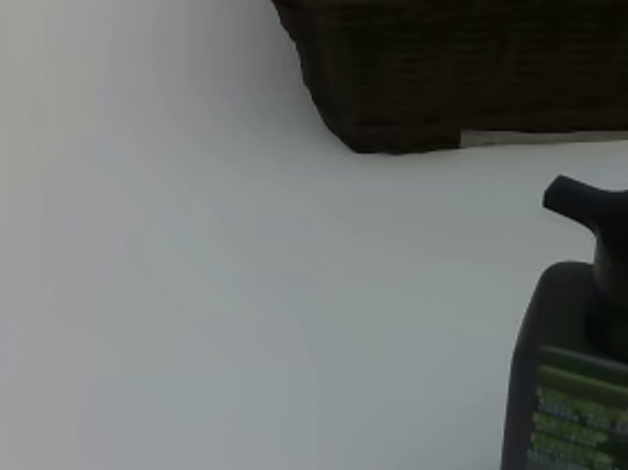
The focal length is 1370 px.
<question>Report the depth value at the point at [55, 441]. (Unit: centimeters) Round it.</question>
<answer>Approximately 45 centimeters.</answer>
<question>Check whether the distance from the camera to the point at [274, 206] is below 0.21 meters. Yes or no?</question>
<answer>no</answer>
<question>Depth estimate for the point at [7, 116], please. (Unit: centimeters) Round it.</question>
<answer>About 56 centimeters from the camera.</answer>
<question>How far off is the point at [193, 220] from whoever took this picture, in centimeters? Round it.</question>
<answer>Maybe 52 centimeters.</answer>
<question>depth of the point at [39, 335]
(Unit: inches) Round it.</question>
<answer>That's 19 inches.</answer>
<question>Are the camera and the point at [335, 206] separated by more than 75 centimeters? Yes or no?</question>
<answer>no</answer>
